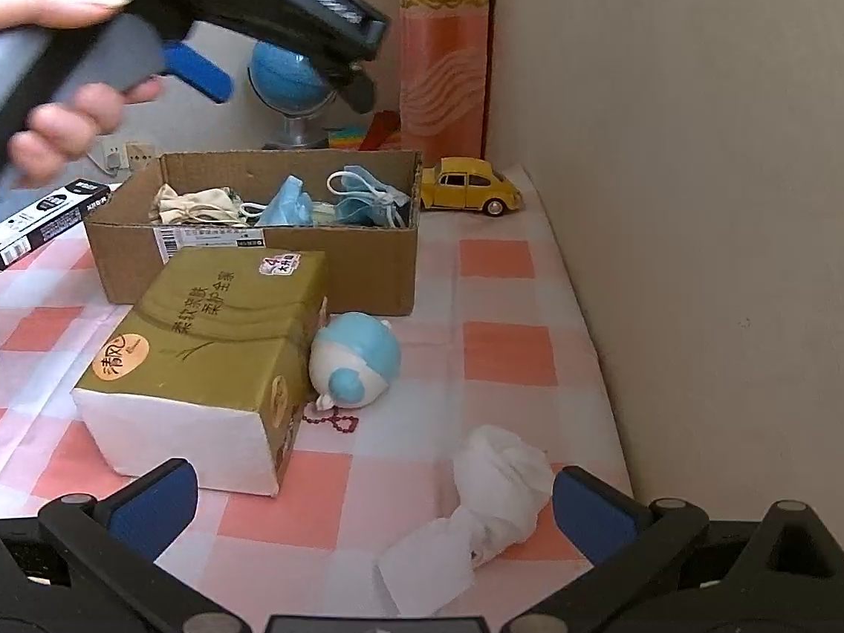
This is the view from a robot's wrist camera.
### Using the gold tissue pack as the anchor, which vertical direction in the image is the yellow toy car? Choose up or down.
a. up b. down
a

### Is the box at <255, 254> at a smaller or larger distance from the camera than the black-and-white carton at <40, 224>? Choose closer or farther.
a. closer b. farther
a

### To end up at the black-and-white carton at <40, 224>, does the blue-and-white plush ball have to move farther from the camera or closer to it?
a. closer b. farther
b

